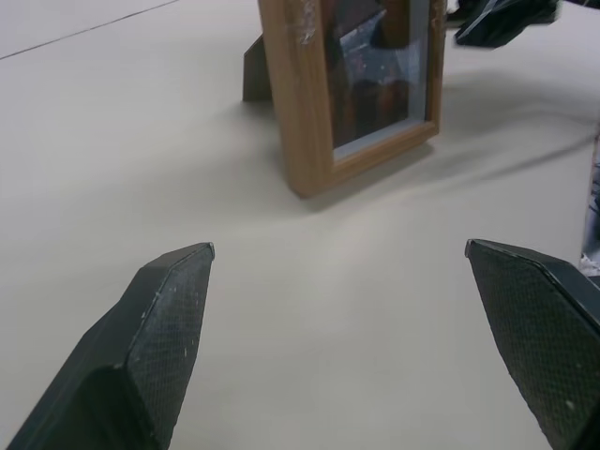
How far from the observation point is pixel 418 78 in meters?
0.221

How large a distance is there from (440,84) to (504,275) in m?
0.178

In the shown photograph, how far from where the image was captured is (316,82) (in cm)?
17.1

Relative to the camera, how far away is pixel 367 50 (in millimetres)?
194

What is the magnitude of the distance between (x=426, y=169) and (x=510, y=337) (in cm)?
17.2

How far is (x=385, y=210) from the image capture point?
0.695 feet

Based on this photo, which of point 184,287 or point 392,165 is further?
point 392,165

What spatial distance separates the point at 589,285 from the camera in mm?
67

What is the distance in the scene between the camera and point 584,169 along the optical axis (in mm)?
256

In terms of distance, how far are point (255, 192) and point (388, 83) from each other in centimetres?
9.9

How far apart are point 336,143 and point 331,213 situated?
0.038 m

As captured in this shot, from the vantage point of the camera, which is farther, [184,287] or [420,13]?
[420,13]

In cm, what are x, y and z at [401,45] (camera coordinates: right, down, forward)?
(5.7, -10.2, 20.6)

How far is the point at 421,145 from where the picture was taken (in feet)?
0.827

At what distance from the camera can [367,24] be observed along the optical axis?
7.40 inches

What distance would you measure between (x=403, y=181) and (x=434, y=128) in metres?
0.043

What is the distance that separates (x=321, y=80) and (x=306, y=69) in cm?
1.0

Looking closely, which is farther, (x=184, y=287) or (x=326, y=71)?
(x=326, y=71)

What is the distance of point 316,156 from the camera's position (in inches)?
7.39

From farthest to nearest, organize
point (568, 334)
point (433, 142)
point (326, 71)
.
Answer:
point (433, 142) → point (326, 71) → point (568, 334)

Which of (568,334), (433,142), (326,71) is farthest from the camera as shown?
(433,142)

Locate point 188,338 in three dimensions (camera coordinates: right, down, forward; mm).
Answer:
(-24, 24, 80)

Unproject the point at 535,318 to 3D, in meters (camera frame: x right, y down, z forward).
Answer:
(0.047, 0.018, 0.073)
